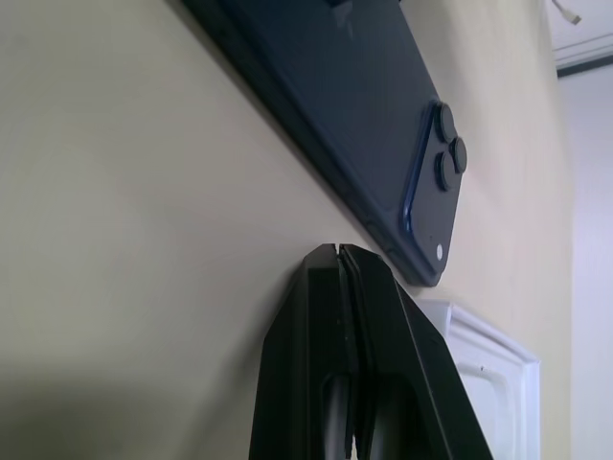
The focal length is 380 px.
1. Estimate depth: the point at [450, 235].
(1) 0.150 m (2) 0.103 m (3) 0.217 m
(1)
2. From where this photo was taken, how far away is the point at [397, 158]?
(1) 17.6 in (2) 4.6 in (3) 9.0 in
(2)
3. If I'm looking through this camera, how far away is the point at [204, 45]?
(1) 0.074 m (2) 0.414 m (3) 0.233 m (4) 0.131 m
(1)
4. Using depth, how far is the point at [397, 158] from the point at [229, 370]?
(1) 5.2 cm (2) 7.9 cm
(2)
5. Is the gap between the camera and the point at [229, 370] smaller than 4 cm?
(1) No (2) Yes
(1)
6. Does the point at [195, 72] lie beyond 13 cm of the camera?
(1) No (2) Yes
(1)
